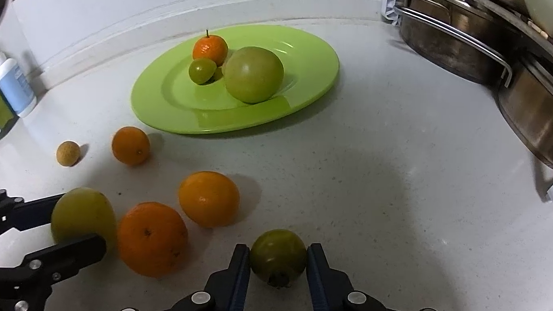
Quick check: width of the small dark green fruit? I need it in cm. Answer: Around 2.7 cm
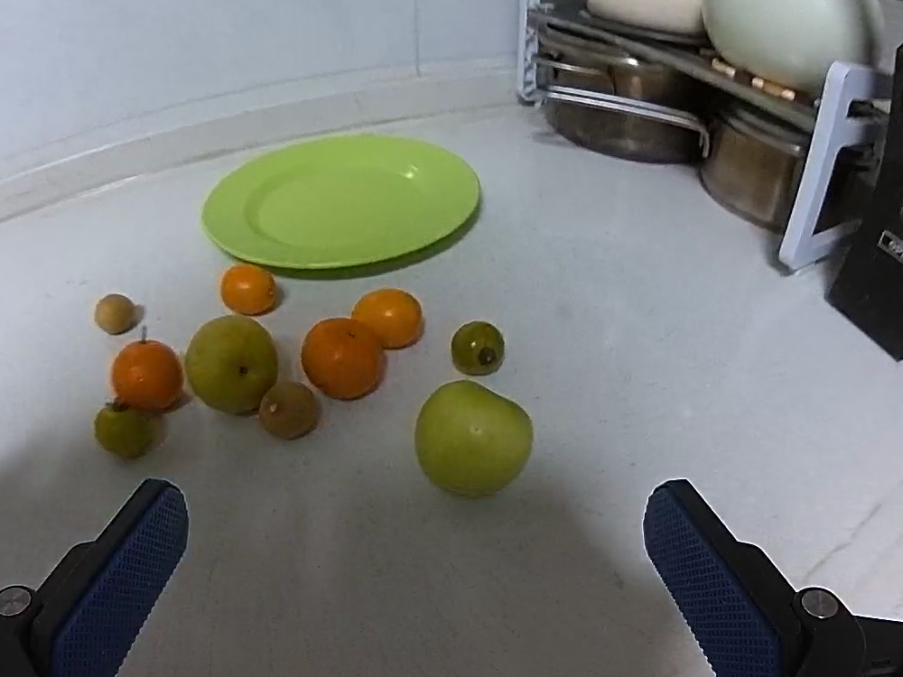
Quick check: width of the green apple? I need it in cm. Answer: Around 4.9 cm
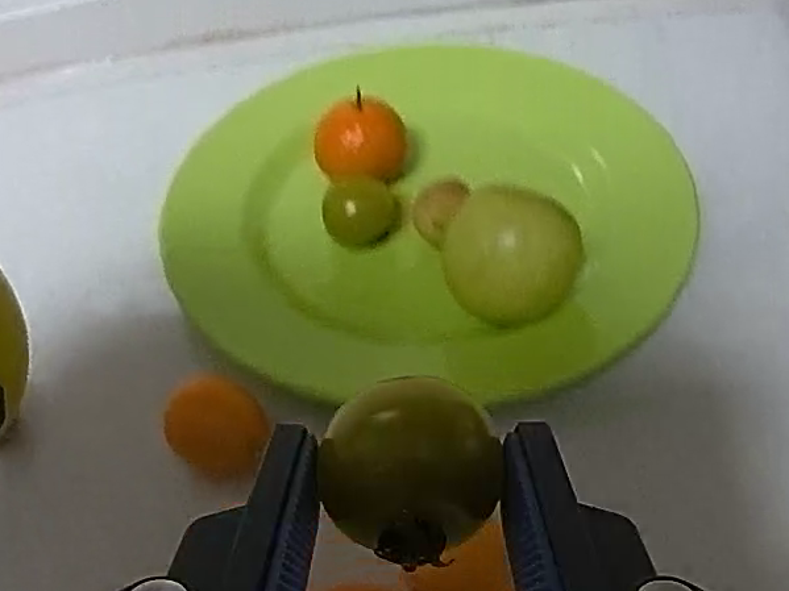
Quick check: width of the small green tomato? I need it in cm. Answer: Around 2.7 cm
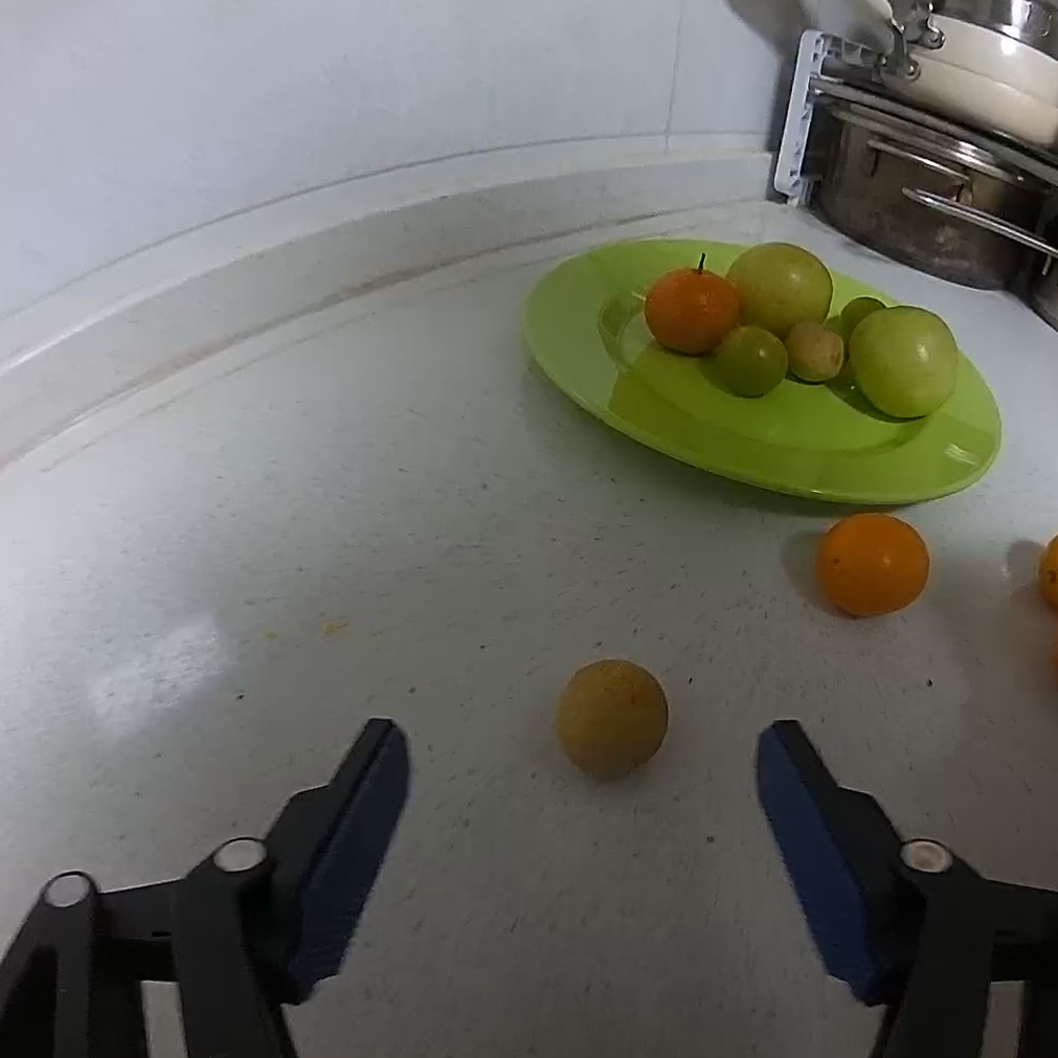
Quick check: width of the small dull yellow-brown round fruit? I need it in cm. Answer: Around 2.6 cm
